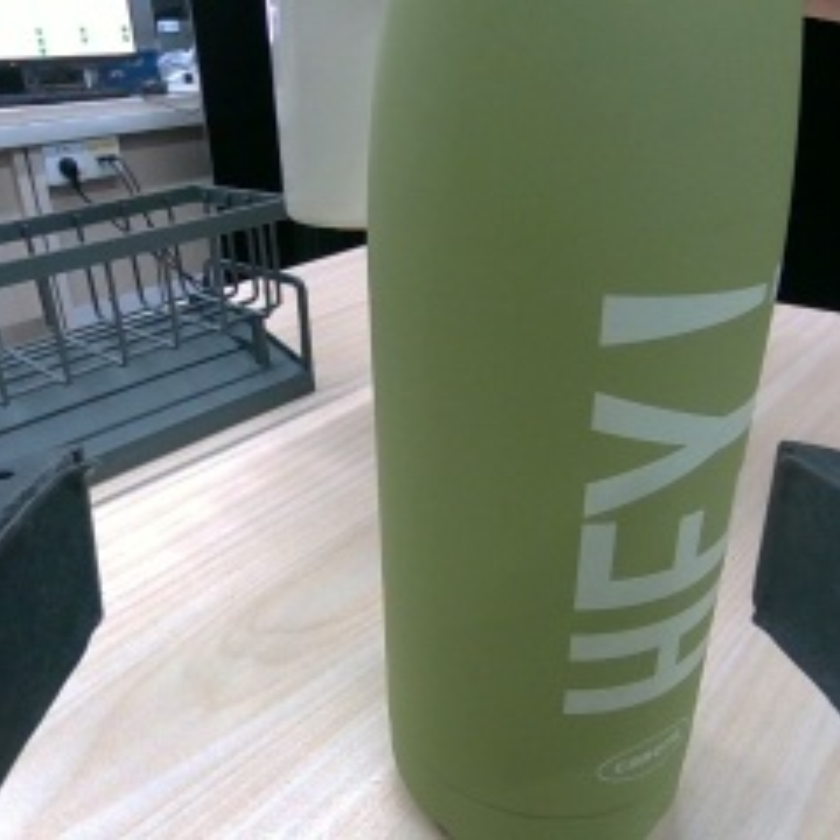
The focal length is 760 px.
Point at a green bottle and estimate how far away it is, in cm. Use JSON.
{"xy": [579, 404], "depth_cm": 11.1}
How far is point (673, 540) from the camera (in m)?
0.123
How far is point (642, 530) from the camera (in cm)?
12.0
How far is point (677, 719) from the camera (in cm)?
14.9
